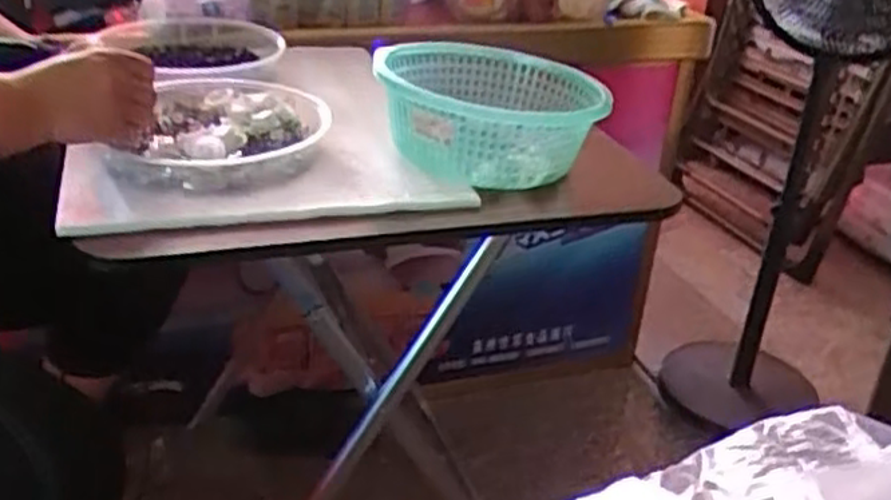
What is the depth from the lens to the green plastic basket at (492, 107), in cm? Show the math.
Edges: (372, 72), (612, 104)
Actual span across the line of sight ≈ 24.9 cm
Span in the image = sqrt((612 - 372)^2 + (104 - 72)^2) = 242 px
Focal length ≈ 890 px
Depth = focal length * actual span / span in the image = 890 * 24.9 / 242 = 91.6 cm
